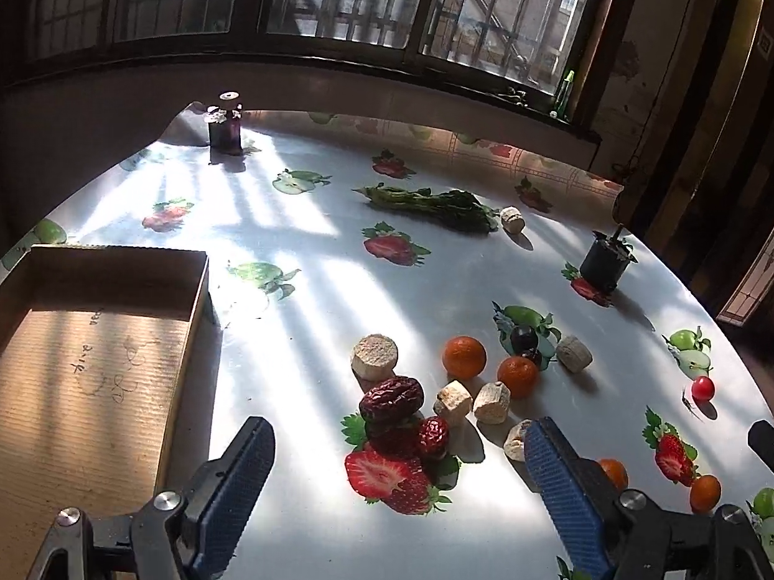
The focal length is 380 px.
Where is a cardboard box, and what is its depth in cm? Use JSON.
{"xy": [102, 355], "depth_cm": 21.9}
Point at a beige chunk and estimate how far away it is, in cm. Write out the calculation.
Position in the image: (493, 397)
Edges: (487, 424), (496, 382)
Size in the image = sqrt((496 - 487)**2 + (424 - 382)**2) = 43 px
True size ~ 3.1 cm
Distance from the camera = focal length * true size / size in the image = 380 * 3.1 / 43 = 27.4 cm
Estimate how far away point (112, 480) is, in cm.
16.1
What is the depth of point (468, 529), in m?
0.202
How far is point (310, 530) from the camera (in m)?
0.182
